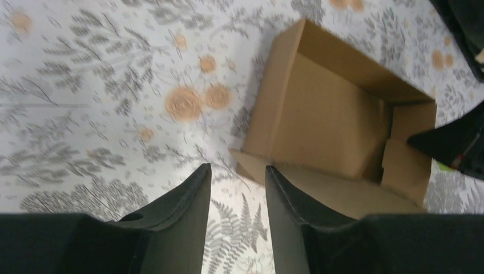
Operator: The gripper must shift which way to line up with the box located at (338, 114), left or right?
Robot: right
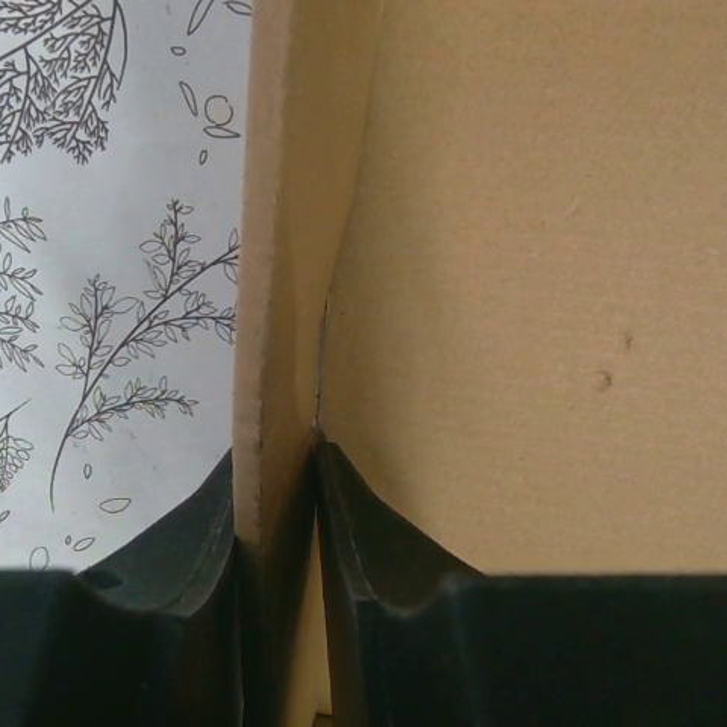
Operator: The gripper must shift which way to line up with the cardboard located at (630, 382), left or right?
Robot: right
